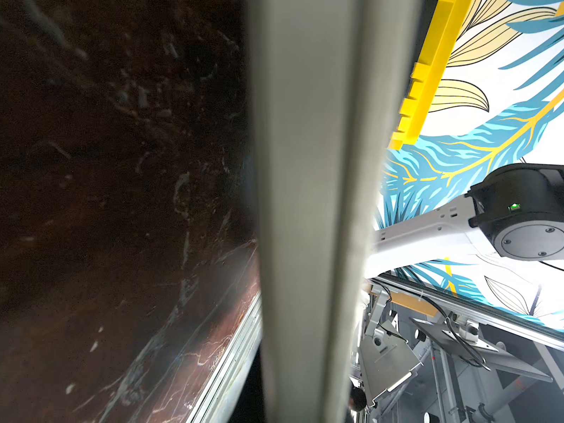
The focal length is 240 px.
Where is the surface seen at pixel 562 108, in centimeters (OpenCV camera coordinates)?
(59.1, -20.3, 47.6)

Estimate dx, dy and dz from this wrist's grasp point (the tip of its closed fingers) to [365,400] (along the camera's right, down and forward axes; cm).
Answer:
(24.9, 48.7, 61.3)

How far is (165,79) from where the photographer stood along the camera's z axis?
0.098 meters

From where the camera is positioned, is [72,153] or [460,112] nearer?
[72,153]

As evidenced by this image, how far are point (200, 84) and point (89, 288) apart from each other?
9.5 cm

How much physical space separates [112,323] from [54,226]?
53 millimetres

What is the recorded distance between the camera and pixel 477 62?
48.2 centimetres

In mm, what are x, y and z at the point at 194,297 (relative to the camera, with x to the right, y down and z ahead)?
(-62, 57, 170)

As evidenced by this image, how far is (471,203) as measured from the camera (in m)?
0.293

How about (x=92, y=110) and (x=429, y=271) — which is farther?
(x=429, y=271)

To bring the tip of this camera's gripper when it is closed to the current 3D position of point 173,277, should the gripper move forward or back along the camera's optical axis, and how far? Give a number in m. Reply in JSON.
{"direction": "forward", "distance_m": 0.045}

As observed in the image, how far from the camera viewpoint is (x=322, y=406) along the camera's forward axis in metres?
0.067

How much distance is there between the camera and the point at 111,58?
0.077 meters

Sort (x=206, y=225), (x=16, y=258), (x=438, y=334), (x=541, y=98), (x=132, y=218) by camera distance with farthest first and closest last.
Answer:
1. (x=438, y=334)
2. (x=541, y=98)
3. (x=206, y=225)
4. (x=132, y=218)
5. (x=16, y=258)

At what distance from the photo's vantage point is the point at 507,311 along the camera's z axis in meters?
0.707

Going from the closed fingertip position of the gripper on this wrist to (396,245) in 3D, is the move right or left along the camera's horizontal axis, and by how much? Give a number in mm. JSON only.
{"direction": "right", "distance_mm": 172}

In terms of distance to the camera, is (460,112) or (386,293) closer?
(460,112)

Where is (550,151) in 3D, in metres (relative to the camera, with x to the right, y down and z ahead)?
(0.608, -0.128, 0.514)

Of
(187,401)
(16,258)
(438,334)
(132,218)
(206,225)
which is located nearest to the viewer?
(16,258)

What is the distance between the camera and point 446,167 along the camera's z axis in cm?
59.5

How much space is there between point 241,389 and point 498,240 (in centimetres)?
32.9

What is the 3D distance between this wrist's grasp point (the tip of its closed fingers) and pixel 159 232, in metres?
0.079

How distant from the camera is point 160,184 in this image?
0.111 meters

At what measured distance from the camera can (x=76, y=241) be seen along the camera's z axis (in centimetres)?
8.3

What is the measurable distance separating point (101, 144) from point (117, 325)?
0.251 ft

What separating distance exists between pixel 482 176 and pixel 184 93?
2.383 ft

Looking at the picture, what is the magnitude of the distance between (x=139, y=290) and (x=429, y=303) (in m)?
0.920
